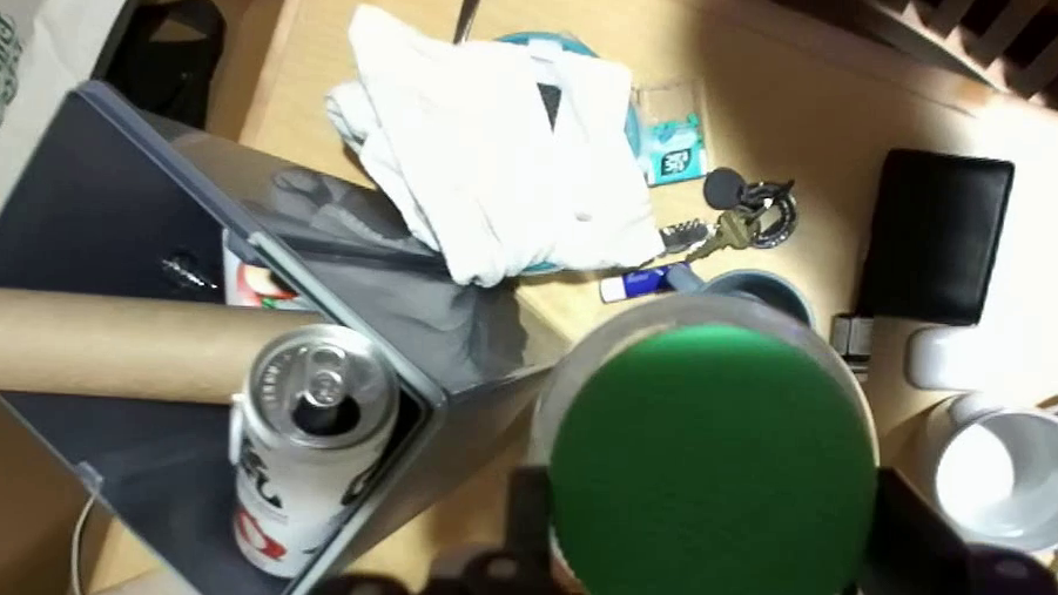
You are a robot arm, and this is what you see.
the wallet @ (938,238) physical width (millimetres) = 81
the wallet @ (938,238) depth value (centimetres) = 58.4
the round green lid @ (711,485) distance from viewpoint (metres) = 0.158
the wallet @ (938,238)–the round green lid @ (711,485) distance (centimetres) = 50.7
